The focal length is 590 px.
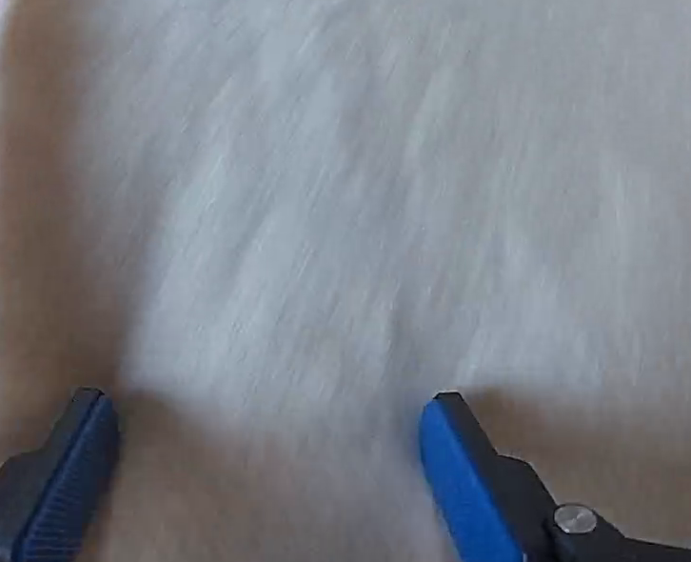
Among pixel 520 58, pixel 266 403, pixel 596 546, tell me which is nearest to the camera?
pixel 596 546

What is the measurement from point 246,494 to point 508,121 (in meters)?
0.124

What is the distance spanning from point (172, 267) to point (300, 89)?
2.34 inches

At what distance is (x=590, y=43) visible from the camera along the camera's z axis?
7.43 inches

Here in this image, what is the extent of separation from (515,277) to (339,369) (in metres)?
0.053

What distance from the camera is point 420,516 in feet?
0.407

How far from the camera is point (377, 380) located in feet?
0.430

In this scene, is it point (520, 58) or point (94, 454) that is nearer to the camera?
point (94, 454)

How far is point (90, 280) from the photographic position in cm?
12.3

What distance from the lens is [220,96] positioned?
14.5 centimetres

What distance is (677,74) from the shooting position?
7.76 inches

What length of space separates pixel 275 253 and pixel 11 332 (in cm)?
6.3

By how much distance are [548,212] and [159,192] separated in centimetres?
10.4

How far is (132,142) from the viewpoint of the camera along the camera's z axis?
13.5 cm

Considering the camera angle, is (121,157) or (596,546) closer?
(596,546)

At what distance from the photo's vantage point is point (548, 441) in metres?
0.138

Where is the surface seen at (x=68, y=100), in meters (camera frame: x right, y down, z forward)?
(-0.072, -0.047, 0.135)

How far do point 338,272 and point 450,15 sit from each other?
3.92 inches

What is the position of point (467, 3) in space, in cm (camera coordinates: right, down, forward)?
(4.4, -9.2, 18.0)

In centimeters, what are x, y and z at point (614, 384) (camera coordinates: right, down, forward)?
(7.3, 2.9, 14.6)

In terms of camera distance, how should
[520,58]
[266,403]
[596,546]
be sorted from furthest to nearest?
[520,58] → [266,403] → [596,546]

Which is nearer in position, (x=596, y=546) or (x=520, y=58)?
(x=596, y=546)

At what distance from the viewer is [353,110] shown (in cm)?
15.1
